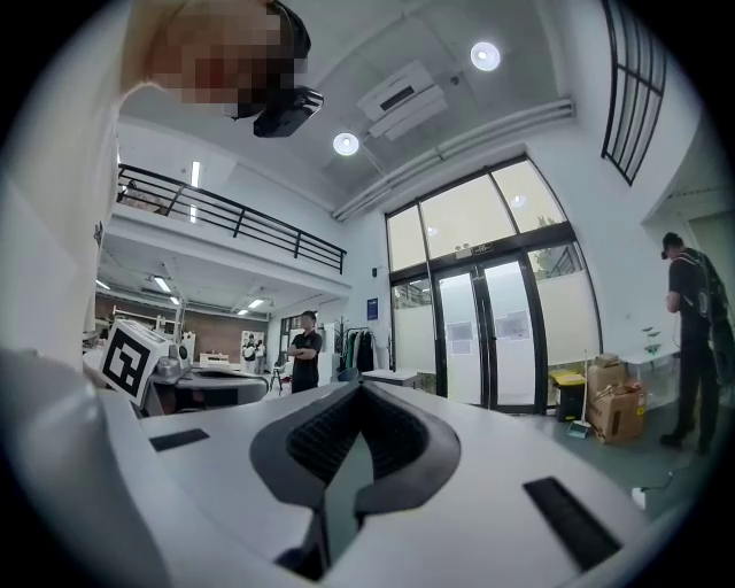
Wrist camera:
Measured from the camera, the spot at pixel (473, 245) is 9.2 feet away.
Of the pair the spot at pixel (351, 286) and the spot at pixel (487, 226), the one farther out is the spot at pixel (351, 286).
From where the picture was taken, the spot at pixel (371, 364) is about 10.0 feet away.
